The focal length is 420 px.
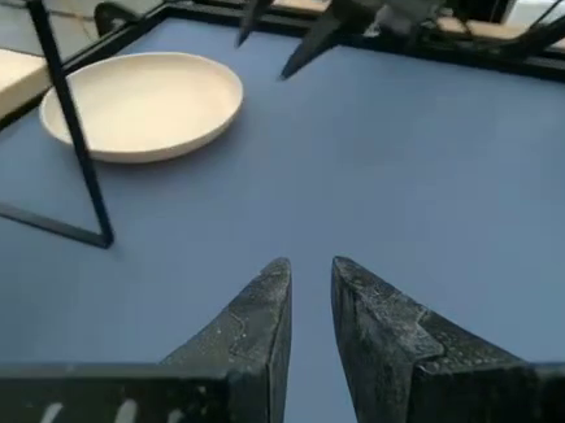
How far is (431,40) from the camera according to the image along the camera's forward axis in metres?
0.592

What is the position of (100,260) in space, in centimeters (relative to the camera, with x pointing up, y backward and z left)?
(-3.6, -31.1, 13.6)

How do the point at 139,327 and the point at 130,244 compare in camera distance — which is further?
the point at 130,244

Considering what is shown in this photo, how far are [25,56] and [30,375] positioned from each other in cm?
25.1

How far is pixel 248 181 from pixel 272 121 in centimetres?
10.3

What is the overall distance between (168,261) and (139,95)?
0.236 meters

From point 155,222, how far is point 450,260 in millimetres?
235

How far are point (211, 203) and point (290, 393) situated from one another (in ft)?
0.571

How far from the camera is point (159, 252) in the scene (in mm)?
319

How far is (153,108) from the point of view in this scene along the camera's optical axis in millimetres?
449

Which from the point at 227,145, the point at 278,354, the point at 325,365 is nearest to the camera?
the point at 278,354

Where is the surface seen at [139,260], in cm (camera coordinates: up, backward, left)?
(-3.6, -31.3, 10.7)

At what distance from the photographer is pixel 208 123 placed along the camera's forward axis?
0.426 metres

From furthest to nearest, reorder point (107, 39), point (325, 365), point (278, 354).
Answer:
point (107, 39)
point (325, 365)
point (278, 354)

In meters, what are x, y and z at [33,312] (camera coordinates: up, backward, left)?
(-0.068, -0.277, 0.168)

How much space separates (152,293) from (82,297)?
48mm

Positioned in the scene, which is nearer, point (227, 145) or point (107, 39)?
point (227, 145)

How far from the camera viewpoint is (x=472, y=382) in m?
0.045

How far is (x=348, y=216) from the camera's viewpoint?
35.5cm

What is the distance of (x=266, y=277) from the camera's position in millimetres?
93

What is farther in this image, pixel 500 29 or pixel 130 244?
pixel 500 29

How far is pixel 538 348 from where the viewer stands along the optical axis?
0.273 metres

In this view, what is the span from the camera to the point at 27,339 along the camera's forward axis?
0.263 m
